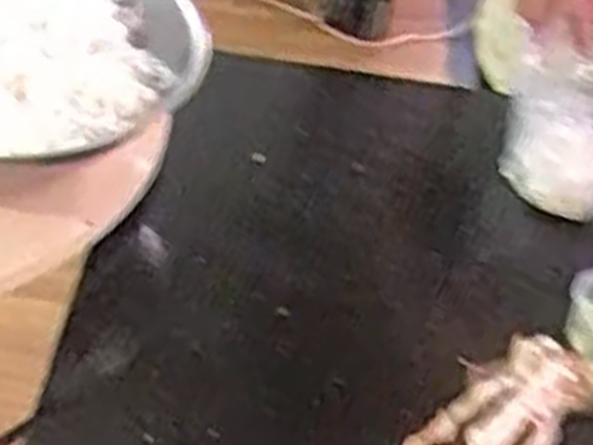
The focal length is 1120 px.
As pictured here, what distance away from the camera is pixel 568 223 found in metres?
1.048

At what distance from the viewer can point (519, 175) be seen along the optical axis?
1.044m

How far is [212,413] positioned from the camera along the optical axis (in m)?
1.186

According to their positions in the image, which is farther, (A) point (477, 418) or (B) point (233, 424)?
(B) point (233, 424)

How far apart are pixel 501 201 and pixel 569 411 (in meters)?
0.284

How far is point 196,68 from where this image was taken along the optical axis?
950mm

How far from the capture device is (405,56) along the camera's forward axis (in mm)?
2230

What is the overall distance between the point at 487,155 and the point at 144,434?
46.8 cm

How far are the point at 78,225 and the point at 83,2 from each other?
0.202m

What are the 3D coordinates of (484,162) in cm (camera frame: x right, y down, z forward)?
(17.3, -5.6, 106.8)

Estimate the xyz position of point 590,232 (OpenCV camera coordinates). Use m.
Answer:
(0.261, 0.008, 1.041)

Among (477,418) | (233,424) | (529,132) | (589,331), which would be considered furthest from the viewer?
(233,424)

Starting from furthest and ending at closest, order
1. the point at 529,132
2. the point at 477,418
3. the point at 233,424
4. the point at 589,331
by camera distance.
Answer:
the point at 233,424 > the point at 529,132 > the point at 589,331 > the point at 477,418

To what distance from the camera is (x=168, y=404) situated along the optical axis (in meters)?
1.197

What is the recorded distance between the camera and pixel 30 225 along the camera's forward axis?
2.948 ft

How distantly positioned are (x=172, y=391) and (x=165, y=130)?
0.321m

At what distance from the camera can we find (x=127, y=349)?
120.7 centimetres

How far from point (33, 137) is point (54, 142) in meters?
0.020

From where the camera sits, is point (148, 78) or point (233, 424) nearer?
point (148, 78)

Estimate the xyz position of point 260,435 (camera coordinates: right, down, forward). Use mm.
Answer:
(-38, 218, 1172)

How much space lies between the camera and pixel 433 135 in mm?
1088

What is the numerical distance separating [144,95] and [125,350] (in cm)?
38.8
